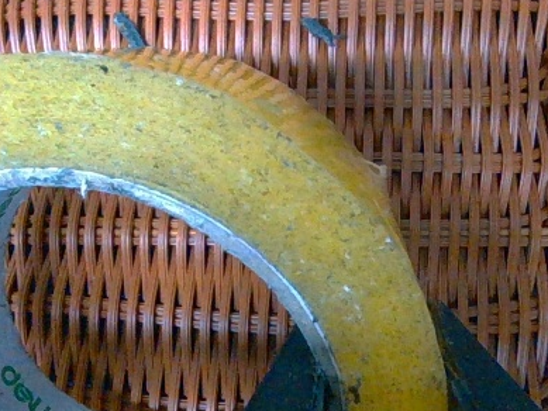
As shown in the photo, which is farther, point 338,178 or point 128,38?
point 128,38

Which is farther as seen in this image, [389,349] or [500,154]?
[500,154]

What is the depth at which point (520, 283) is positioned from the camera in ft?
0.46

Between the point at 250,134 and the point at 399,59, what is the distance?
92 mm

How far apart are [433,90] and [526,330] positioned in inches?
2.61

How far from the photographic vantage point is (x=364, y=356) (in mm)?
77

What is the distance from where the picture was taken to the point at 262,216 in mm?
73

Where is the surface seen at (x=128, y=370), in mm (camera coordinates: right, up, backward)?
(-39, -45, -155)

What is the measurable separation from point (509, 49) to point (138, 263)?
0.382ft

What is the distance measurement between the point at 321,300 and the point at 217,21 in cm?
10.7

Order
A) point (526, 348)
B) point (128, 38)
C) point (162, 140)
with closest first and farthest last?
point (162, 140), point (526, 348), point (128, 38)

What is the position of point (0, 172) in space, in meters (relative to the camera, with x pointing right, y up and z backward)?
(-0.035, 0.004, -0.075)

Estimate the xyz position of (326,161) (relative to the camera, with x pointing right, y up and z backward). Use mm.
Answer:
(7, 6, -76)

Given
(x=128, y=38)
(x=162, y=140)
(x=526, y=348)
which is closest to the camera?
(x=162, y=140)

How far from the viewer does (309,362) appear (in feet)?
0.27

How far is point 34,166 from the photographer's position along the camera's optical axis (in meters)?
0.07

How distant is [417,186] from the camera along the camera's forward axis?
0.489 feet

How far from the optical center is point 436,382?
0.08 metres

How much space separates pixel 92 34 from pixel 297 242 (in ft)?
0.39

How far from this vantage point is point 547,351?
137 mm

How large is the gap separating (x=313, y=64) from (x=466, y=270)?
0.07 m

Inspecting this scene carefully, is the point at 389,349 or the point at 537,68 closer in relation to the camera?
the point at 389,349

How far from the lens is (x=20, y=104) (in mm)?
73
